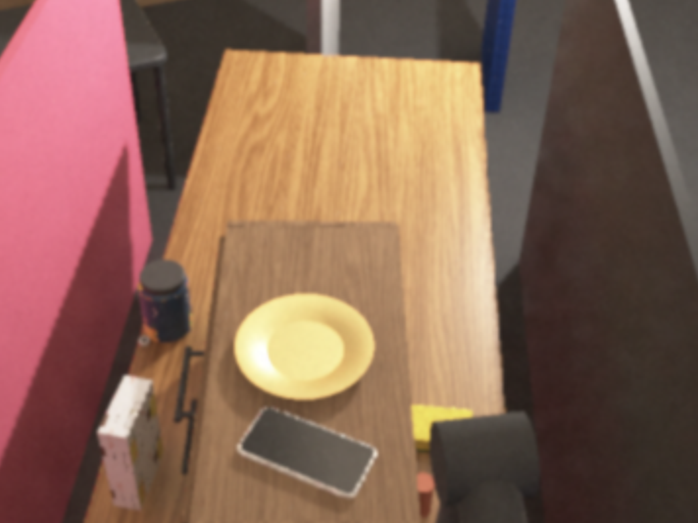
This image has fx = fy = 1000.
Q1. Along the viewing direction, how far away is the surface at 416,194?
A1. About 6.4 feet.

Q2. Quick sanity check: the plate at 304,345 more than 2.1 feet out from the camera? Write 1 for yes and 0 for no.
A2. 1

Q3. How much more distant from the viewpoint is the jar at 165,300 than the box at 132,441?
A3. That's about 0.8 feet.

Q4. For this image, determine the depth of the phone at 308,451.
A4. Its depth is about 4.0 feet.

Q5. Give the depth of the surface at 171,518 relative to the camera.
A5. 4.7 feet from the camera.

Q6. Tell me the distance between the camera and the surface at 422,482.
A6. Depth: 4.6 feet.

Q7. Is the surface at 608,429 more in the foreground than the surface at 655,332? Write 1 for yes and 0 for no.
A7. 0

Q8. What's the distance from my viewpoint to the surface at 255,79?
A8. It's roughly 7.4 feet from the lens.

